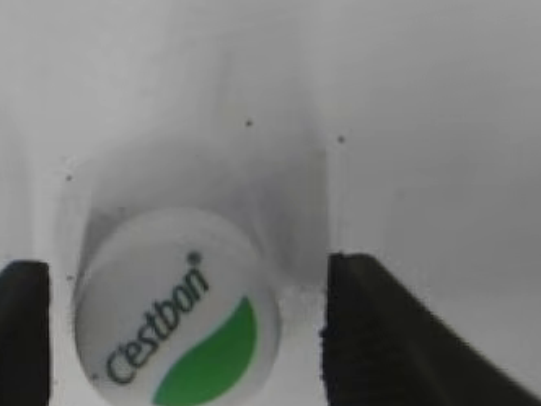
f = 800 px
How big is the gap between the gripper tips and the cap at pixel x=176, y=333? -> ~0.011 m
